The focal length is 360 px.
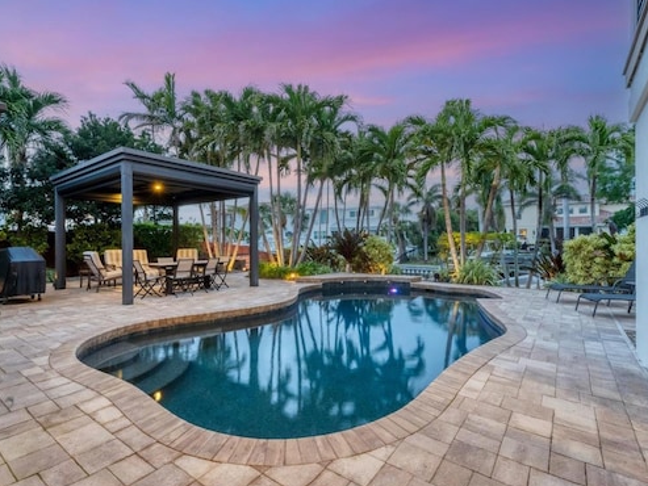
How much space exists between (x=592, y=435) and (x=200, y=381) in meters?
3.98

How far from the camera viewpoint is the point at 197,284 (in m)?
10.0

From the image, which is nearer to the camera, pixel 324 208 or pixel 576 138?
pixel 576 138

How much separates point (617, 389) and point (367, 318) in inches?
205

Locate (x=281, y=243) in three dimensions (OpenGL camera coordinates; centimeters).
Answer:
(-183, 0, -1521)

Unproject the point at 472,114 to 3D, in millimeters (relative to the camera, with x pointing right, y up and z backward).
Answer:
(4740, 4137, -11634)

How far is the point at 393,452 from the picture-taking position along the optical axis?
7.94ft

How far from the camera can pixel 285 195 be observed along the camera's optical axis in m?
37.0

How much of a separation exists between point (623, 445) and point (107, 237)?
1538 centimetres

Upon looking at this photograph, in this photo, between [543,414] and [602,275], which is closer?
[543,414]

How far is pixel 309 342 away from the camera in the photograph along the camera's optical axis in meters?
6.50

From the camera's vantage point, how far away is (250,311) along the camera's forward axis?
7596mm

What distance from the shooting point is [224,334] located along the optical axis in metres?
6.58

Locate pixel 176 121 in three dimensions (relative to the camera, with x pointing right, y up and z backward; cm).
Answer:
(-623, 515, -1481)

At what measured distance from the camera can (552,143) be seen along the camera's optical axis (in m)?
13.0

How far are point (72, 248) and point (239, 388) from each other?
12.0 metres

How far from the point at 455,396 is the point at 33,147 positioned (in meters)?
15.6

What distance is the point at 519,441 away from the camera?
2585 mm

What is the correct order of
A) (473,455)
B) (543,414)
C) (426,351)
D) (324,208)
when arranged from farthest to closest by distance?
1. (324,208)
2. (426,351)
3. (543,414)
4. (473,455)

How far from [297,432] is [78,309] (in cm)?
612

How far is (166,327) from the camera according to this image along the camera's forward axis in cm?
647

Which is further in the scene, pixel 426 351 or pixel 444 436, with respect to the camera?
pixel 426 351

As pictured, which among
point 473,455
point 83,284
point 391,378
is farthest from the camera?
point 83,284
